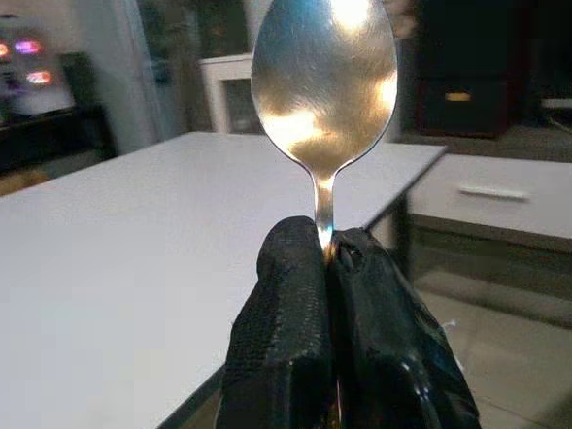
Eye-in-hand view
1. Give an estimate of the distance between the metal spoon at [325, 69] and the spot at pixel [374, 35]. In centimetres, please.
1.6 centimetres
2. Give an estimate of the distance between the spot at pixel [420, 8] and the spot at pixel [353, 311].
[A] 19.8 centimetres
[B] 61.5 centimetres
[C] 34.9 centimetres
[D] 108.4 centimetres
[D]
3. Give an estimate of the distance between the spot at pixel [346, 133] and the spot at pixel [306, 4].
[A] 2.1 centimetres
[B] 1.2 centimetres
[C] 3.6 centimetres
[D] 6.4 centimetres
[C]
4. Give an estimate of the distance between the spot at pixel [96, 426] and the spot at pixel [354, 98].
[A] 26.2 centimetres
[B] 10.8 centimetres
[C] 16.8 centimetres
[A]
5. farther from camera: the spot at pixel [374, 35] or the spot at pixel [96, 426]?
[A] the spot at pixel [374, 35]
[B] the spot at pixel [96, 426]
[B]
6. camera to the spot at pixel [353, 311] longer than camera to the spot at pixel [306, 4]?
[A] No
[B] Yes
[A]
